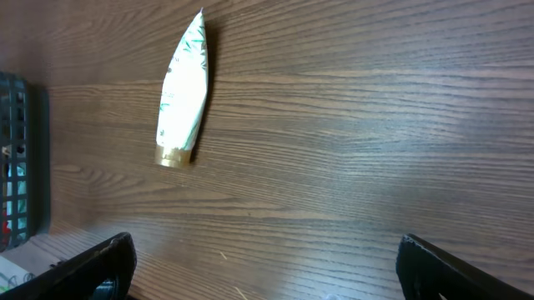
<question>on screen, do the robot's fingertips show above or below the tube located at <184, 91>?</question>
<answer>The robot's fingertips appear below the tube located at <184, 91> in the image.</answer>
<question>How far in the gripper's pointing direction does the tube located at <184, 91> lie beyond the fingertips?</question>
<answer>Something like 0.286 metres.</answer>
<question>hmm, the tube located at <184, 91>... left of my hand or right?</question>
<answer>Left!</answer>
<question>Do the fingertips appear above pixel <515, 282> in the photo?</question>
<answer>Yes.</answer>
